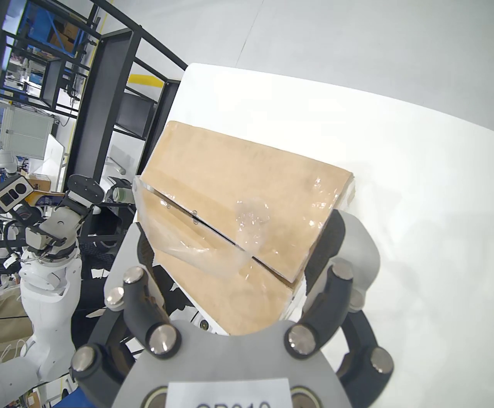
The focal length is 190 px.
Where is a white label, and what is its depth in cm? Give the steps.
Pixel: (259, 393)
Endpoints: (167, 393), (290, 393)
Size in pixels = 290 - 167 = 123 px
Actual size ~ 3.1 cm
Distance from the camera = focal length * actual size / size in pixels = 190 * 3.1 / 123 = 4.8 cm
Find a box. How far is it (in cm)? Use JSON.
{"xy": [263, 201], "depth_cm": 21.1}
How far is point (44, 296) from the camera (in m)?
0.344
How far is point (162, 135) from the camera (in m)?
0.333
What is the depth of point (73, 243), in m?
0.340
